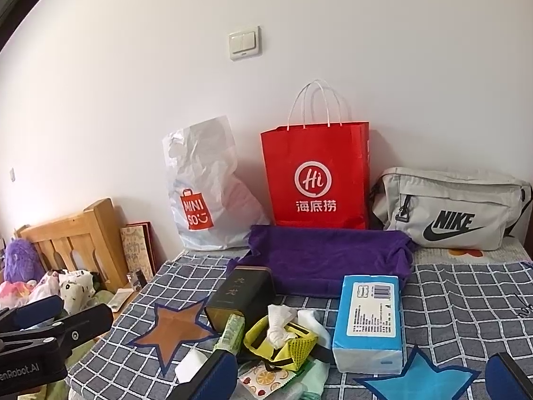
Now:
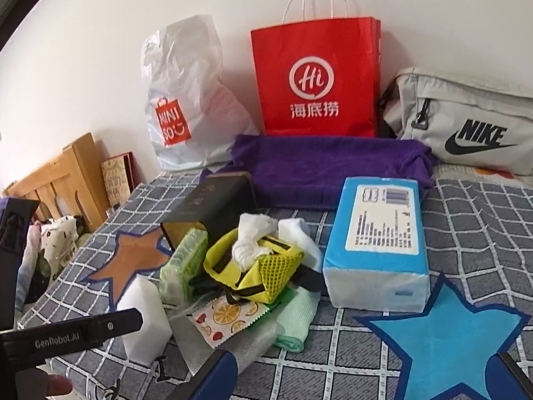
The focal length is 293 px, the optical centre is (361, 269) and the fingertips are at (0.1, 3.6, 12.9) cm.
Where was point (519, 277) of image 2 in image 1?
[473, 344]
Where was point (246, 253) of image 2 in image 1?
[278, 337]
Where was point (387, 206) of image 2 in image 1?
[375, 300]
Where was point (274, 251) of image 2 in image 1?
[297, 335]
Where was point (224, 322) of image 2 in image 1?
[265, 384]
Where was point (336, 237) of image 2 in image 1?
[340, 327]
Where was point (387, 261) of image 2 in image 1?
[375, 342]
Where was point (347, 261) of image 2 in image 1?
[348, 343]
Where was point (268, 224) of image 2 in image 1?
[290, 314]
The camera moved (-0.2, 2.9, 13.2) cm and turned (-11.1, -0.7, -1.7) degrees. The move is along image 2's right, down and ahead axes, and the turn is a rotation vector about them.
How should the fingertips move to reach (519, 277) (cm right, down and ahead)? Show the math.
Match in image 1: (473, 344)
Lens distortion: too large to triangulate
Estimated depth ≈ 29.1 cm
Right of the camera ≈ 17.4 cm
Down from the camera ≈ 0.9 cm
Offset = (right, down, depth) - fingertips = (17.4, 0.9, 29.1) - (0.1, 3.6, 12.9) = (17.3, -2.7, 16.2) cm
Is that point where the fingertips would close? no
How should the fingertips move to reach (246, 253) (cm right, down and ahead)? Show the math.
Match in image 1: (278, 337)
Lens distortion: small
Corrected for the turn = (278, 337) rotated by (11.1, 0.7, 1.7) degrees = (283, 277)
Disparity in x = 283 - 246 = 37 px
Pixels from centre = 283 - 361 = -78 px
Depth = (focal length × move right - pixels from centre × move ahead) / disparity = (293 × (-0.2) - (-78) × 13.2) / 37 = (-58.6 - (-1029.6)) / 37 = 971 / 37 = 26.2 cm
Right of the camera ≈ -10.9 cm
Down from the camera ≈ -1.5 cm
Offset = (right, down, depth) - fingertips = (-10.9, -1.5, 26.2) - (0.1, 3.6, 12.9) = (-11.0, -5.1, 13.3) cm
Is that point where the fingertips would close? no
